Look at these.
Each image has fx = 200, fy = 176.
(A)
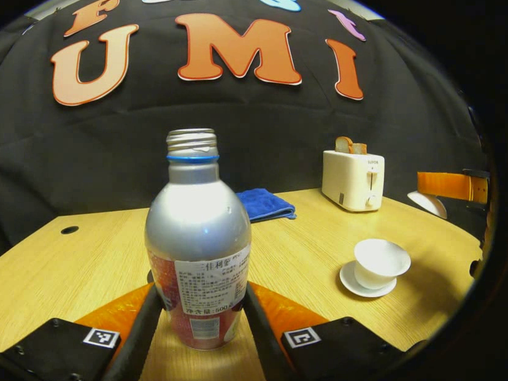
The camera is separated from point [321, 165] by 640 mm.
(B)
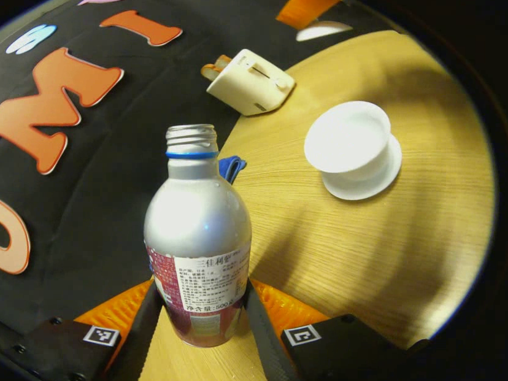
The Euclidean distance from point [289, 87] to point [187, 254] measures 488 mm.
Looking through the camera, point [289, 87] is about 422 mm away.
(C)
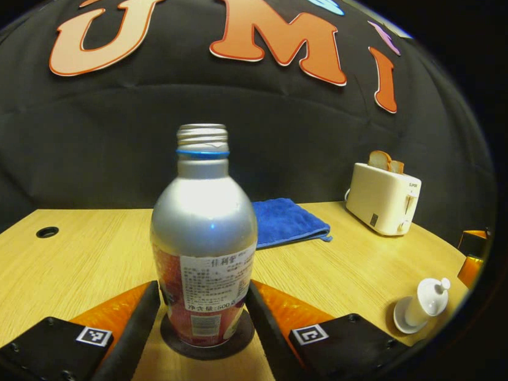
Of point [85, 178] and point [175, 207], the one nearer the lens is point [175, 207].
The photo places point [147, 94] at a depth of 307 mm.
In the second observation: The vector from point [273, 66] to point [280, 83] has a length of 59 mm.
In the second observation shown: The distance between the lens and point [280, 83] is 401 mm.
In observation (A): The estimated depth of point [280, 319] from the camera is 84 mm.
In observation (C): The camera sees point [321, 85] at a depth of 426 mm.
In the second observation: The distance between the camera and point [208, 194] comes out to 88 mm.
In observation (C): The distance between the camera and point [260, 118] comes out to 417 mm.
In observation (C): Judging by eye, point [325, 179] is 545 mm from the camera.
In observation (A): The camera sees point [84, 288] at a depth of 154 mm.
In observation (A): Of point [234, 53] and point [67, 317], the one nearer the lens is point [67, 317].
